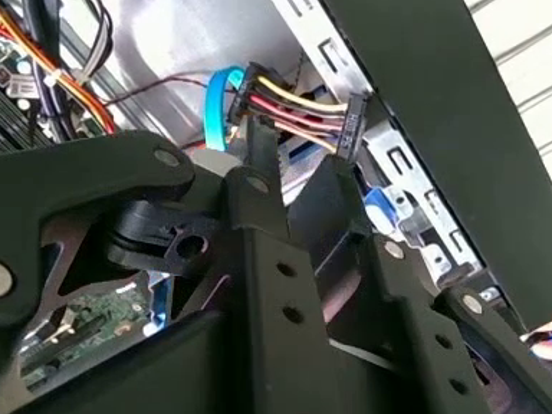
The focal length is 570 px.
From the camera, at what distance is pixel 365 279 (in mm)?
115

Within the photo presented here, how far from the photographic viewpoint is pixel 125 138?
10.6 cm

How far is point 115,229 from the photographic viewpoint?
4.09 inches

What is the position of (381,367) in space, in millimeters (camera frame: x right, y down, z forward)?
(17, 26, 92)

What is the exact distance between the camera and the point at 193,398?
0.228 feet

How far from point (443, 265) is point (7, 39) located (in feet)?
0.88

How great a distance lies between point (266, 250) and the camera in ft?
0.30

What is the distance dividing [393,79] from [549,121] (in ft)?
0.85

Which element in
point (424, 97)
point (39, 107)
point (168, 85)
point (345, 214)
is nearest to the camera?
point (345, 214)

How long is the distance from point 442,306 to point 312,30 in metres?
0.10

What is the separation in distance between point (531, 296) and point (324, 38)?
139 mm

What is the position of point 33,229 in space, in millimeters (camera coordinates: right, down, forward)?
(-33, 3, 77)

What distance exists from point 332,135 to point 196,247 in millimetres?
98

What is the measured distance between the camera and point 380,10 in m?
0.17

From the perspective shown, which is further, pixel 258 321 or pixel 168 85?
pixel 168 85

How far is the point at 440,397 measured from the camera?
0.08 meters

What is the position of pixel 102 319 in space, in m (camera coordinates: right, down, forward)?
(-0.134, 0.087, 0.433)

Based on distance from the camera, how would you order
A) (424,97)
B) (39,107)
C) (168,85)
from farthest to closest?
(168,85), (39,107), (424,97)

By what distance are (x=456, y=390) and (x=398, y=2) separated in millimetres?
126

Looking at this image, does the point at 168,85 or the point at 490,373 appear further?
the point at 168,85

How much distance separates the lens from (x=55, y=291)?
0.09 meters

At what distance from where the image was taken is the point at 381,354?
0.10 meters

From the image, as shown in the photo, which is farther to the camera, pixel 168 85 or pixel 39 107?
pixel 168 85
